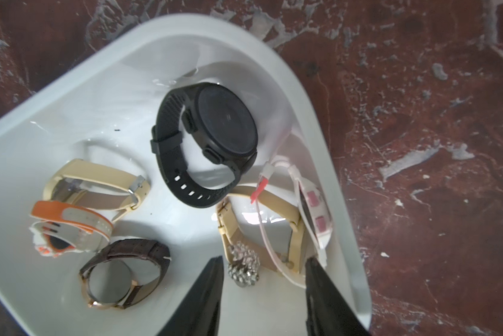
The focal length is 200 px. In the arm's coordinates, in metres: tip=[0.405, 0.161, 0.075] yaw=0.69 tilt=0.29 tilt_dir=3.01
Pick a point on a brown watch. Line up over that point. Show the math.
Brown watch: pixel (120, 292)
Going straight down, the gripper lands at: (278, 203)
Offset right in the image ~ -0.142 m
Offset up in the image ~ -0.092 m
Image right, in the arm's axes = (cos(yaw), sin(yaw)) = (cos(0.69), sin(0.69)) = (0.771, 0.637)
Image up, in the arm's axes = (-sin(yaw), cos(yaw)) = (-0.637, 0.771)
Move = offset right * image right + offset up * image up = -0.142 * (0.771, 0.637) + (-0.092) * (-0.637, 0.771) = (-0.051, -0.161) m
New position = tip + move = (0.405, 0.161) + (-0.051, -0.161) = (0.354, 0.000) m
Distance to move = sqrt((-0.051)**2 + (-0.161)**2) = 0.169 m
Lined up before moving (within 0.02 m)? 0.169 >= 0.02, so no
